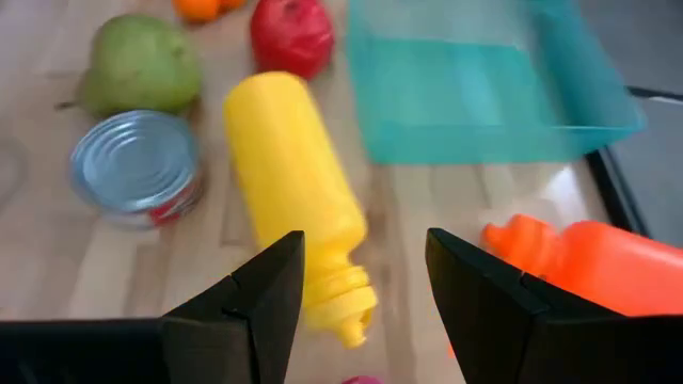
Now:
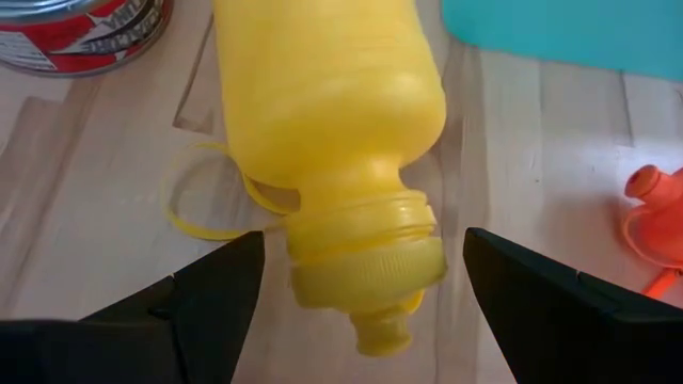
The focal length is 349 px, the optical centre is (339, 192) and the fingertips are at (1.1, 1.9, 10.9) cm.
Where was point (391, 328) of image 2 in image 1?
[355, 333]
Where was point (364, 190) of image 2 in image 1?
[331, 269]
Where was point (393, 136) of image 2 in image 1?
[340, 244]
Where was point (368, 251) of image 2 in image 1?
[338, 298]
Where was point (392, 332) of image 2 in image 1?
[355, 335]
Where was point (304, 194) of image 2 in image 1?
[304, 275]
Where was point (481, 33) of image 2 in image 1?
[391, 159]
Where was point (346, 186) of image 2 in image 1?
[323, 269]
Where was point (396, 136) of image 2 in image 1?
[341, 244]
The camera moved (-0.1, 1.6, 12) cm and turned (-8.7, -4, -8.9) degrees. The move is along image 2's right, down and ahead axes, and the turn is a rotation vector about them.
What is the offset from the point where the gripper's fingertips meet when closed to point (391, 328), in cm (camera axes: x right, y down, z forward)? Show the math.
Same point in image 1: (355, 333)
Lens distortion: small
Without the rotation = (355, 333) rotated by (8.7, 4, 8.9) degrees = (361, 278)
Disparity in y = 278 − 328 = -50 px
Pixels from centre = 278 − 192 = 86 px
Depth = (focal length × move down − pixels from centre × move ahead) ÷ disparity = (349 × 1.6 − 86 × 12) ÷ (-50) = (558.4 − 1032) ÷ (-50) = -473.6 ÷ (-50) = 9.5 cm
Right of the camera = (x − centre x) × depth ÷ focal length = (391 − 339) × 9.5 ÷ 349 = 1.4 cm
Down from the camera = (y − centre y) × depth ÷ focal length = (328 − 192) × 9.5 ÷ 349 = 3.7 cm
Offset = (right, down, depth) − fingertips = (1.4, 3.7, 9.5) − (1.1, 1.9, 10.9) = (0.3, 1.8, -1.4) cm
Between the fingers? maybe
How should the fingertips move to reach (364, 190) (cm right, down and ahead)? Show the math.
Same point in image 1: (331, 269)
Lens distortion: small, but the shift is too small to rely on once the turn is undone
Estimated depth ≈ 9.6 cm
Right of the camera = (x − centre x) × depth ÷ focal length = (364 − 339) × 9.6 ÷ 349 = 0.7 cm
Down from the camera = (y − centre y) × depth ÷ focal length = (190 − 192) × 9.6 ÷ 349 = -0.1 cm
Offset = (right, down, depth) − fingertips = (0.7, -0.1, 9.6) − (1.1, 1.9, 10.9) = (-0.4, -2.0, -1.3) cm
Between the fingers? no
